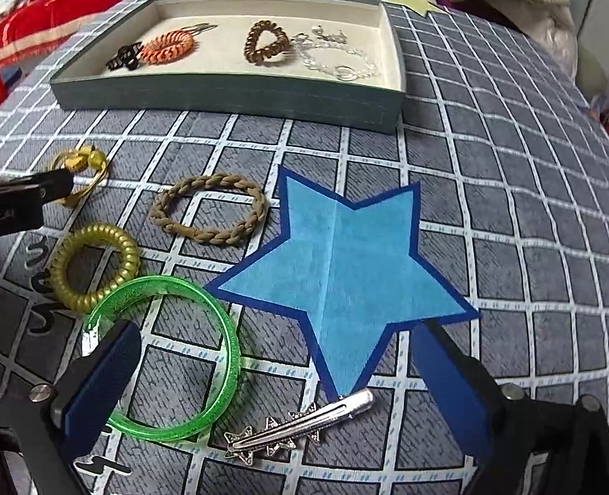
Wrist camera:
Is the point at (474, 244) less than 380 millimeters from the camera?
Yes.

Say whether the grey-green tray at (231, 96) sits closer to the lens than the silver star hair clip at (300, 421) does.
No.

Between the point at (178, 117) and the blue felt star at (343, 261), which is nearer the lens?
The blue felt star at (343, 261).

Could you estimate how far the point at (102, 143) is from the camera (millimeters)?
199 millimeters.

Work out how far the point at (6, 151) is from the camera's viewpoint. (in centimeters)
19.7 centimeters.

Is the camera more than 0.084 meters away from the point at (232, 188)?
Yes.

